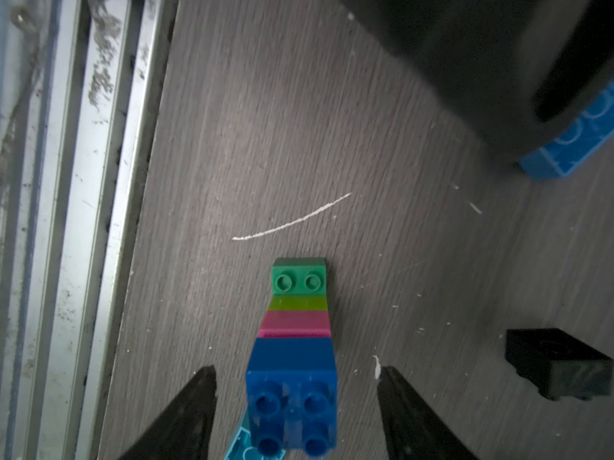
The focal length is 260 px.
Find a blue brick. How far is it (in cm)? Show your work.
Pixel: (291, 369)
Opposite edges: (247, 397), (336, 397)
Size in pixels = 336 - 247 = 89 px
Actual size ~ 3.1 cm
Depth = focal length * actual size / size in pixels = 260 * 3.1 / 89 = 9.1 cm
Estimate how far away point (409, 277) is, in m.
0.163
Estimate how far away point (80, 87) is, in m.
0.162
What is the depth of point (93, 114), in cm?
16.4
